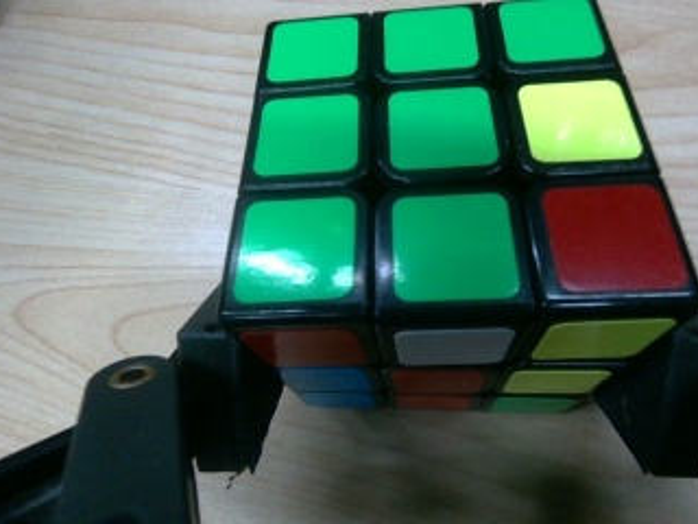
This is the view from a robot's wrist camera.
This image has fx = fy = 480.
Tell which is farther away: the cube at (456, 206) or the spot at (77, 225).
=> the spot at (77, 225)
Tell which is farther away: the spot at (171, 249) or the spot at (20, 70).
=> the spot at (20, 70)
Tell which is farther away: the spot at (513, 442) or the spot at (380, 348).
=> the spot at (513, 442)
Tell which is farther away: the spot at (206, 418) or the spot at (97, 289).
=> the spot at (97, 289)
